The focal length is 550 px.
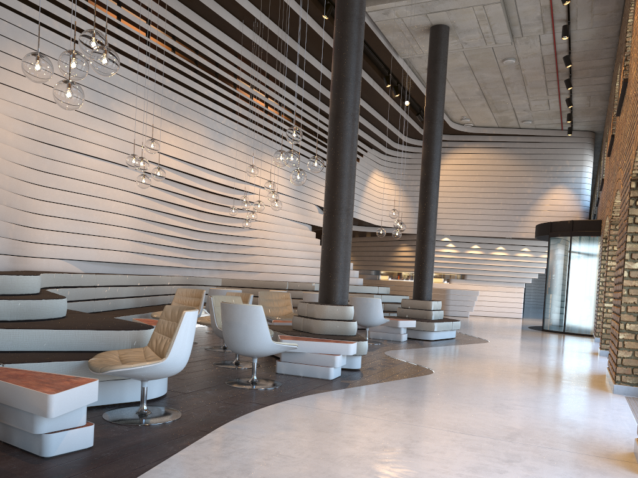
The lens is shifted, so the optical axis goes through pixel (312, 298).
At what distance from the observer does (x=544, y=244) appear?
18518 millimetres

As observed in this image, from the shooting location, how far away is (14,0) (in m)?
6.42

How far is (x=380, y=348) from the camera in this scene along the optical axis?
8.42m

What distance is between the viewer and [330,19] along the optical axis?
10555mm

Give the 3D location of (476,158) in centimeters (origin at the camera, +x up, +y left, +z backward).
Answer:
(459, -537, -1801)

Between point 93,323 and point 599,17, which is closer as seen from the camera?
point 93,323

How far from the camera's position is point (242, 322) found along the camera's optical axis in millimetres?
4846

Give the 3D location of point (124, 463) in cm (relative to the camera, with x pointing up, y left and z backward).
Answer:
(-87, 99, -288)

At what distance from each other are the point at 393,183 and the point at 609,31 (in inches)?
334

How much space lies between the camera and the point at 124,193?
26.8 ft

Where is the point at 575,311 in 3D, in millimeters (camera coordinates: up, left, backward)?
(-317, -6340, -13253)

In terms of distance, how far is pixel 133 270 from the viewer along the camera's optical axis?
892cm

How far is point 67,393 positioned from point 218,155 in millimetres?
7939

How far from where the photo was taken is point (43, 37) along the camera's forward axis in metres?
6.78

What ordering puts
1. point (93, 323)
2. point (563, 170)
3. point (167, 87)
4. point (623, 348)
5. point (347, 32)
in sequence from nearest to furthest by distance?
point (93, 323), point (623, 348), point (347, 32), point (167, 87), point (563, 170)

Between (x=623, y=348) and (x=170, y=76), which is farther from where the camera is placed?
(x=170, y=76)

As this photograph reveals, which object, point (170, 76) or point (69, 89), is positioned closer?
point (69, 89)

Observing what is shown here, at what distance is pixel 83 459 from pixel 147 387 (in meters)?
1.31

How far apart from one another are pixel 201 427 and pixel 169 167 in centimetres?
645

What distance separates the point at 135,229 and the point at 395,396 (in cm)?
540

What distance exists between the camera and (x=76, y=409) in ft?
9.92

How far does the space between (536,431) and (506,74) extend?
37.7 feet

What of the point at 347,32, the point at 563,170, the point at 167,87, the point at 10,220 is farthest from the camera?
the point at 563,170
